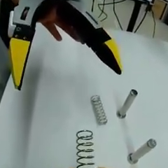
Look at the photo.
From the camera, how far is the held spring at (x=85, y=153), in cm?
18.7 centimetres
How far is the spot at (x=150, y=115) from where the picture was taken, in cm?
25.6 centimetres
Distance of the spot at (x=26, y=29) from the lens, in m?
0.139 metres
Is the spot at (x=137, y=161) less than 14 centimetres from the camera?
no
